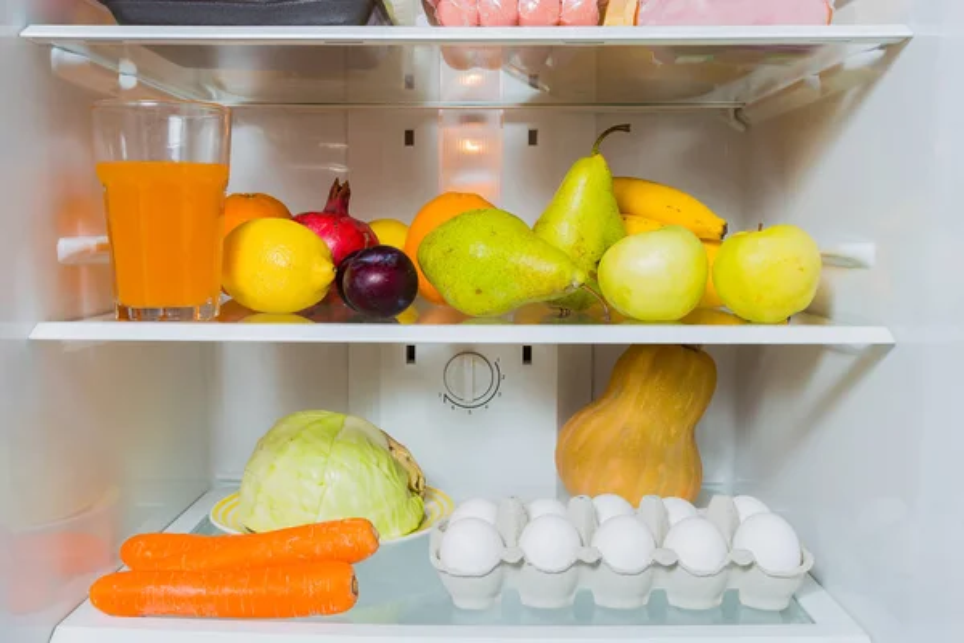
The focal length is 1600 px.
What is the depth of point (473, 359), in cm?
130.9
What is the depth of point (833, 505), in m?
1.09
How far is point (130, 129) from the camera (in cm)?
101.8
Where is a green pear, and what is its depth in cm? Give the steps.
Pixel: (584, 217)
Edge pixels: (571, 307), (603, 132)
Size in pixels = √((603 − 571)² + (307 − 132)²) = 178 px
Actual size ≈ 12.4 cm
Depth = focal length × actual size ÷ size in pixels = 1600 × 12.4 ÷ 178 = 111.5 cm
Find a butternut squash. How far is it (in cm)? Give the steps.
Pixel: (641, 426)
Edge pixels: (585, 494), (704, 352)
Size in pixels = √((704 − 585)² + (494 − 352)²) = 185 px
Actual size ≈ 14.2 cm
Depth = focal length × actual size ÷ size in pixels = 1600 × 14.2 ÷ 185 = 122.8 cm
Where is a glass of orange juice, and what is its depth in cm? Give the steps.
Pixel: (164, 204)
Edge pixels: (158, 102), (171, 319)
Size in pixels = √((171 − 158)² + (319 − 102)²) = 217 px
Actual size ≈ 13.9 cm
Depth = focal length × actual size ÷ size in pixels = 1600 × 13.9 ÷ 217 = 102.5 cm
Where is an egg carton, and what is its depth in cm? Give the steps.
Pixel: (619, 579)
Edge pixels: (432, 563), (808, 569)
Size in pixels = √((808 − 432)² + (569 − 563)²) = 376 px
Actual size ≈ 24.7 cm
Depth = focal length × actual size ÷ size in pixels = 1600 × 24.7 ÷ 376 = 105.1 cm
